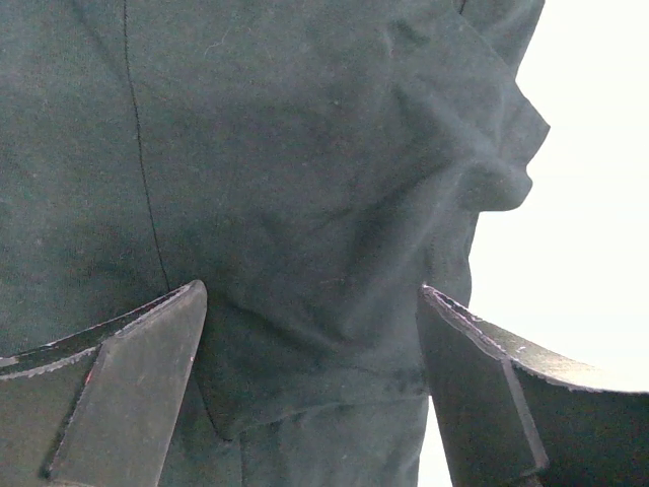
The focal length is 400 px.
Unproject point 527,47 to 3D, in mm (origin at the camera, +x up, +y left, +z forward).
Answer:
(109, -112, 215)

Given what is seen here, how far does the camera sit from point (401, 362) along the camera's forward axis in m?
0.20

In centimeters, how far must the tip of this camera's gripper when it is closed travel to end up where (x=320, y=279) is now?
2.4

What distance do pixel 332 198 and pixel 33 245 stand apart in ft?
0.35

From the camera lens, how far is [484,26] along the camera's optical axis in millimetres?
193

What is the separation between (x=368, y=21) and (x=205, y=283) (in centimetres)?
12.6

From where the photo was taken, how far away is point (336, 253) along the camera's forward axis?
0.18 metres

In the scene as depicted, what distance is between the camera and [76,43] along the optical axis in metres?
0.12

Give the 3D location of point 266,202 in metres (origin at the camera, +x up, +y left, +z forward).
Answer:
(0.017, 0.022, 0.157)

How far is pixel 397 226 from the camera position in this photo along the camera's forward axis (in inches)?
7.09

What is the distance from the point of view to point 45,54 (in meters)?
0.12

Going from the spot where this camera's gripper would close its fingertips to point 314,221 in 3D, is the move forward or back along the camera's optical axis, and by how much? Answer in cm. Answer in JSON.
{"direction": "forward", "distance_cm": 1.9}

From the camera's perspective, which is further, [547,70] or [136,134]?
[547,70]

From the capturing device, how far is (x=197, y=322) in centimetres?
14.2

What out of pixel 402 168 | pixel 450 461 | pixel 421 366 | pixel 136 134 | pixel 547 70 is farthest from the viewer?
pixel 547 70

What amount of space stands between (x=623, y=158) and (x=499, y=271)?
0.452ft

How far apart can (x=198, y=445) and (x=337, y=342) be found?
71mm

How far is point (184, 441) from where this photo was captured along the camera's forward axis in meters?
0.16

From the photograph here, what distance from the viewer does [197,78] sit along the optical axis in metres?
0.14

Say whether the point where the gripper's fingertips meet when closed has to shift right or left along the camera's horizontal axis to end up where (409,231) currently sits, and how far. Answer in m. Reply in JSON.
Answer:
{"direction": "right", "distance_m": 0.045}

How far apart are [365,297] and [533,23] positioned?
0.554 feet

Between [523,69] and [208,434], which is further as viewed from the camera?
[523,69]

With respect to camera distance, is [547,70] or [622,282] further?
[622,282]

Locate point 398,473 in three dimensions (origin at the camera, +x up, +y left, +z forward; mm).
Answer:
(-123, -41, 212)

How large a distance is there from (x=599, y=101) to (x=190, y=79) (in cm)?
25.5

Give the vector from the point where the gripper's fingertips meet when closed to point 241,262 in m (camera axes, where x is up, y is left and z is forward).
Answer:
(0.011, 0.026, 0.008)

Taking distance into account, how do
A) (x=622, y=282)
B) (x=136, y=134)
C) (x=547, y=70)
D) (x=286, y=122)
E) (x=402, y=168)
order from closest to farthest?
1. (x=136, y=134)
2. (x=286, y=122)
3. (x=402, y=168)
4. (x=547, y=70)
5. (x=622, y=282)
